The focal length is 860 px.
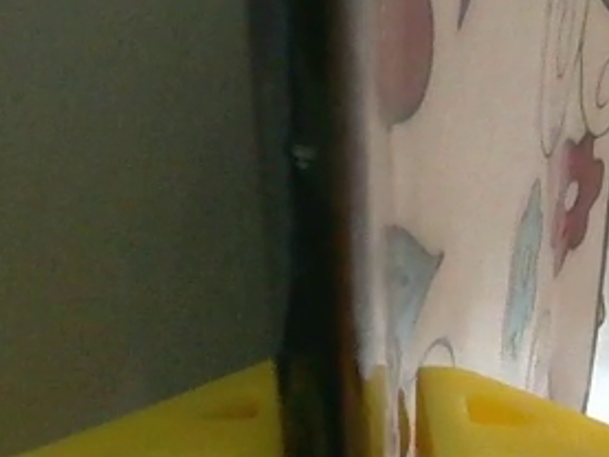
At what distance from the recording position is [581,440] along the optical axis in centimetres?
7.5

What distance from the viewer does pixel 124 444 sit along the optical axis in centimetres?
7.7

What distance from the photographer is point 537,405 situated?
8.2 cm

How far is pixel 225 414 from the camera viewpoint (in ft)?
0.27

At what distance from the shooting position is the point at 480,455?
73 millimetres

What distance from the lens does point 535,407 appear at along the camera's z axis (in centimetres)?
8.2

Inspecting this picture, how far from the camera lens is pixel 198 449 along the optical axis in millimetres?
76

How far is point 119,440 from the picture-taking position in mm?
77
